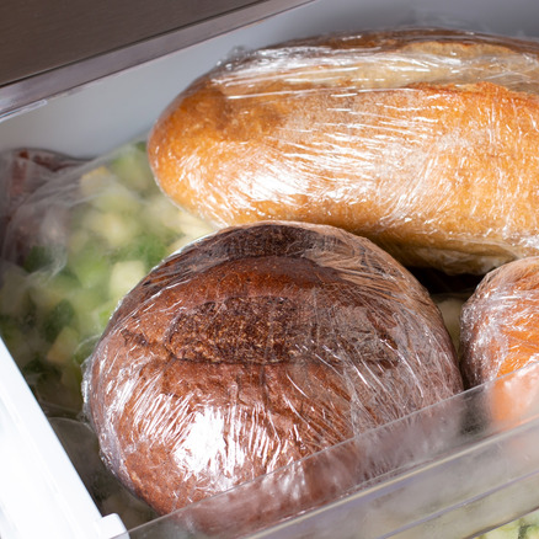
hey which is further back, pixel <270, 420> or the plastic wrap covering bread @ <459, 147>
plastic wrap covering bread @ <459, 147>
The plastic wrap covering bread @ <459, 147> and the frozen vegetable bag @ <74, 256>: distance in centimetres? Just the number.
17.8
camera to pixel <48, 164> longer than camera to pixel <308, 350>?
yes
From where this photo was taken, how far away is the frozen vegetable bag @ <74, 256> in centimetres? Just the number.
60.2
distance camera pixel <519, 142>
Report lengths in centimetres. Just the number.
57.7
